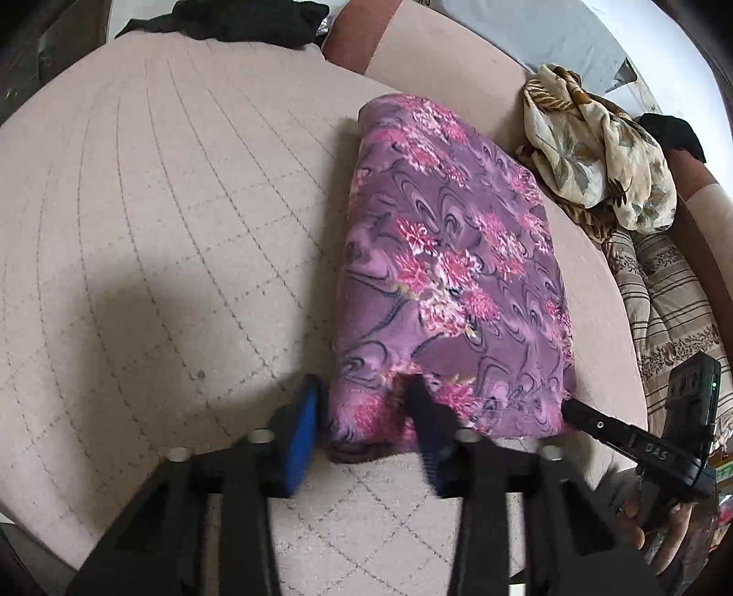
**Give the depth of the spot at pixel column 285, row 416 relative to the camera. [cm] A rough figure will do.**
9cm.

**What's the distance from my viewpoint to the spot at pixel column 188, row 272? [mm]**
126mm.

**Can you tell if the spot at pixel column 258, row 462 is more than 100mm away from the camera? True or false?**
False.

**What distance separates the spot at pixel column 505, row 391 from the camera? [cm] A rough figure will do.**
14cm.

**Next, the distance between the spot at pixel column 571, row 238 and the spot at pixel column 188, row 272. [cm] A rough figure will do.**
58cm.

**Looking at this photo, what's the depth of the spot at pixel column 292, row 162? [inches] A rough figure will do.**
8in.

